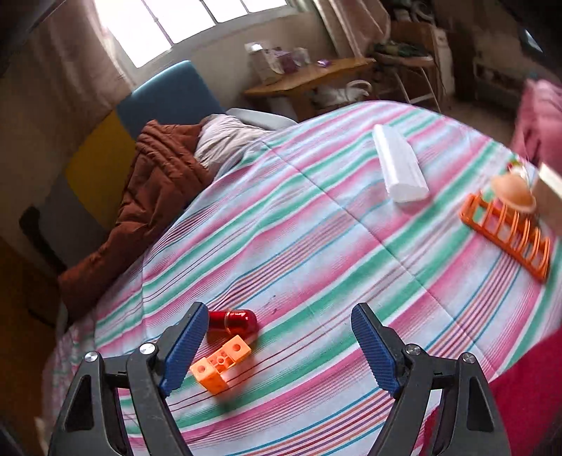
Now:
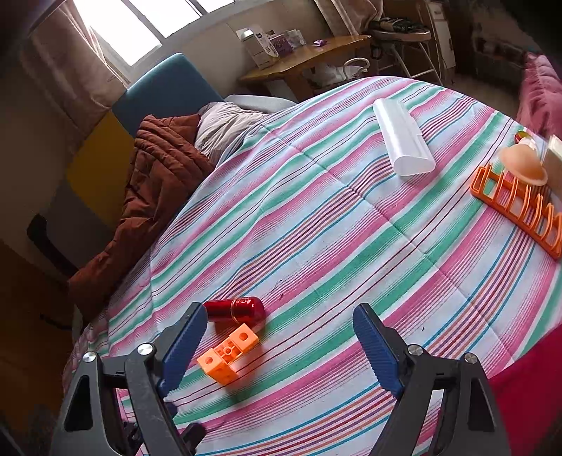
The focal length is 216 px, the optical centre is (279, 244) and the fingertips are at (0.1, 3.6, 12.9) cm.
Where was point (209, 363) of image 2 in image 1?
[202, 372]
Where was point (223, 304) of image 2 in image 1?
[217, 315]
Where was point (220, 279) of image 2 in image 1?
[214, 290]
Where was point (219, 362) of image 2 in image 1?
[212, 371]
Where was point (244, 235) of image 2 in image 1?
[240, 249]
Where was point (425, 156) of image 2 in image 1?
[419, 183]
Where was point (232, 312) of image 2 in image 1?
[226, 323]
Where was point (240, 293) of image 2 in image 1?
[234, 306]
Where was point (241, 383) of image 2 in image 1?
[231, 393]
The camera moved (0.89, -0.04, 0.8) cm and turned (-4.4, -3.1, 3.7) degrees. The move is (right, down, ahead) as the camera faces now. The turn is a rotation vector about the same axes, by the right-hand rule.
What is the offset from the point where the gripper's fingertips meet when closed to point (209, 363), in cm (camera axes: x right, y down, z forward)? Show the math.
In image 1: (202, 372)
Lens distortion: too large to triangulate
Depth ≈ 16.2 cm
Right of the camera ≈ -6.1 cm
Down from the camera ≈ 10.5 cm
Offset = (right, down, depth) − fingertips = (-6.1, 10.5, 16.2) − (0.1, 3.6, 12.9) = (-6.2, 6.9, 3.3) cm
Between the fingers? no
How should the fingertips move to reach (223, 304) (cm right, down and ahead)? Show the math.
In image 1: (217, 315)
Lens distortion: too large to triangulate
Depth ≈ 20.5 cm
Right of the camera ≈ -5.5 cm
Down from the camera ≈ 6.0 cm
Offset = (right, down, depth) − fingertips = (-5.5, 6.0, 20.5) − (0.1, 3.6, 12.9) = (-5.6, 2.4, 7.6) cm
Between the fingers? no
